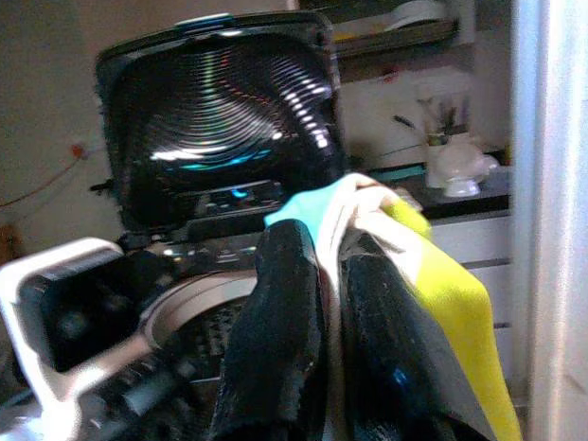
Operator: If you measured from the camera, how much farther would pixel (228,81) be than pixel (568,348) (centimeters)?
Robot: approx. 36.8 centimeters
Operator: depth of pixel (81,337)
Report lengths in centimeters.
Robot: approx. 16.2 centimeters
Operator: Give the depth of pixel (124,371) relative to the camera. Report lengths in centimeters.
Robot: approx. 17.1 centimeters
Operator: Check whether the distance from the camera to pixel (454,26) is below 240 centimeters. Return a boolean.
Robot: true
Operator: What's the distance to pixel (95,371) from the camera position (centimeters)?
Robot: approx. 16.7 centimeters
